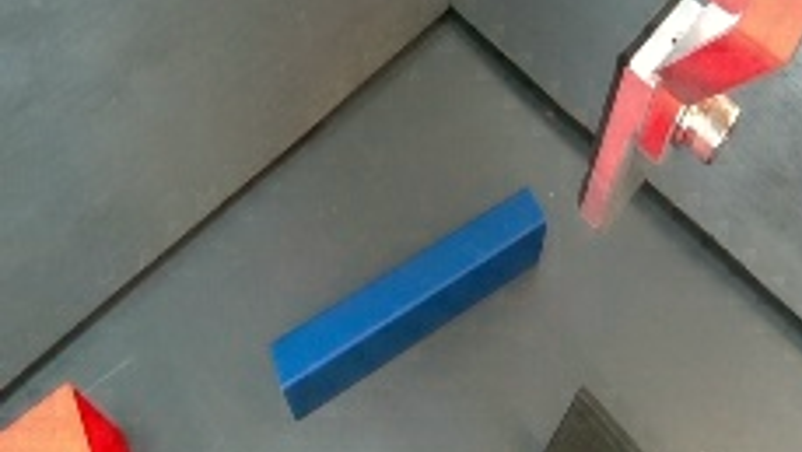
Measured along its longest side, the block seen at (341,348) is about 14.6cm.
